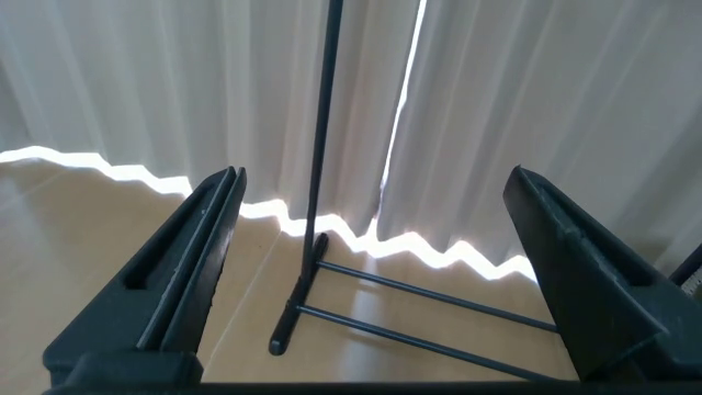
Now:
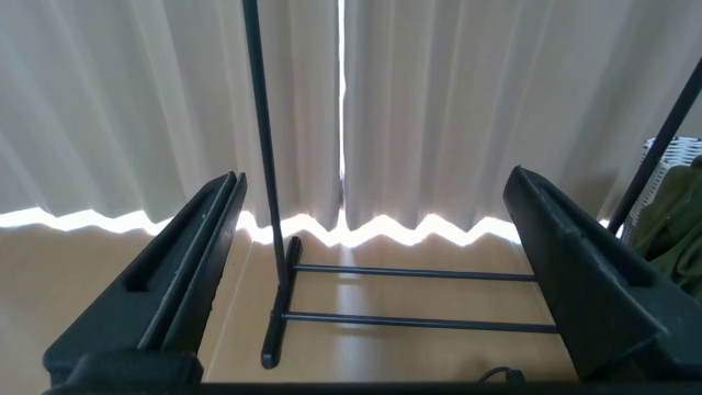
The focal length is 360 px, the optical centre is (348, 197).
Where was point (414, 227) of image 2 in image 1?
[443, 251]
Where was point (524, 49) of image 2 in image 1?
[598, 95]
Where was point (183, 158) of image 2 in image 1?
[236, 136]
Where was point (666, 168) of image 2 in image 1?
out of view
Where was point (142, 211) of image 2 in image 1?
[185, 177]
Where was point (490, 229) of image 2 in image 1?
[520, 269]
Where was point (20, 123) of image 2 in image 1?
[100, 75]
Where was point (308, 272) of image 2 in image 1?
[330, 271]
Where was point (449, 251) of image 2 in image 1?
[474, 282]
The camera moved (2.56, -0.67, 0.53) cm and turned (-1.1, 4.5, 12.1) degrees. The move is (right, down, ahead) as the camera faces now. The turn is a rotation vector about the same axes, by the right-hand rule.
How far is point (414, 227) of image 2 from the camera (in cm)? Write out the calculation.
In image 1: (443, 251)
Lens distortion: small
With the camera's turn undone = (443, 251) rotated by (1.1, -4.5, -12.1) degrees = (422, 225)
Shift in x = 422 - 414 = 8 px, too small to triangulate
Depth by eye ≈ 112.2 cm
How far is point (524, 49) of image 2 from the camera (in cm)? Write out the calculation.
In image 1: (598, 95)
Lens distortion: small
With the camera's turn undone = (598, 95) rotated by (1.1, -4.5, -12.1) degrees = (534, 47)
Shift in x = 534 - 524 = 10 px
Pixels from centre = 534 - 348 = 186 px
Depth = (focal length · move right - pixels from centre · move ahead) / shift = (360 · 2.56 - 186 · 0.53) / 10 = (921.6 - 98.58) / 10 = 823.02 / 10 = 82.3 cm
